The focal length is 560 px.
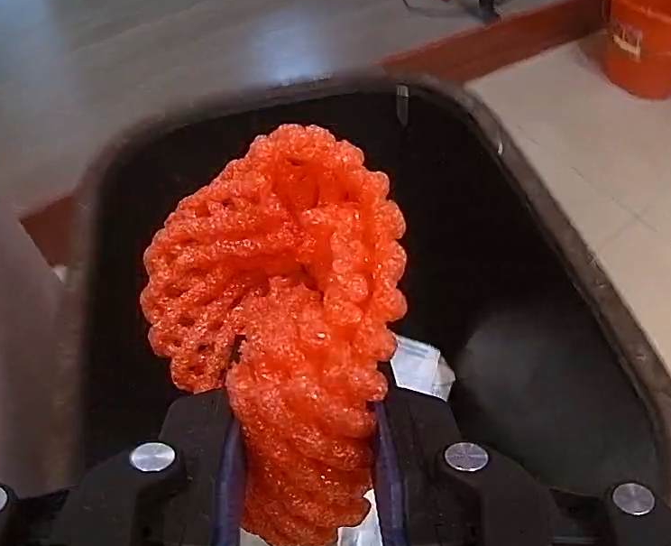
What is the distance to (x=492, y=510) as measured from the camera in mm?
70

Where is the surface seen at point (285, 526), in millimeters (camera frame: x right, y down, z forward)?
(-9, 49, 100)

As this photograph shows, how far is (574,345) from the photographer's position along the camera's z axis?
7.82 inches

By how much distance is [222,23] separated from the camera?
133.3cm

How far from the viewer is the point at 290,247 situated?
0.369ft

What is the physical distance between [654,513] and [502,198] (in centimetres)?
18.9

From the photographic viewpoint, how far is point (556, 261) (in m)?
0.205

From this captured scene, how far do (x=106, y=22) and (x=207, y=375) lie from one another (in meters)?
1.664

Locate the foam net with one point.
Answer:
(282, 283)

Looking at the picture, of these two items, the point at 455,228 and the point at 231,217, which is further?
the point at 455,228

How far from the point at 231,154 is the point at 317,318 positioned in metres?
0.229

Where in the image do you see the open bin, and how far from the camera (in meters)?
(580, 283), 0.192 meters

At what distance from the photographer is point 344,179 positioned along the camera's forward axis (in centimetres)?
11.0

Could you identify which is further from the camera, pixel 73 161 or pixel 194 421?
pixel 73 161

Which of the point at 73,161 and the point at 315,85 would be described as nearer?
the point at 315,85

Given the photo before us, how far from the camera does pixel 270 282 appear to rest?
115 millimetres

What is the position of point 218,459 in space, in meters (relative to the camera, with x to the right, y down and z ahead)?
(-0.018, 0.030, 0.085)

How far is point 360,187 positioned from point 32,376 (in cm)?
18.6

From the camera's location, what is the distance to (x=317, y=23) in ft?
4.256
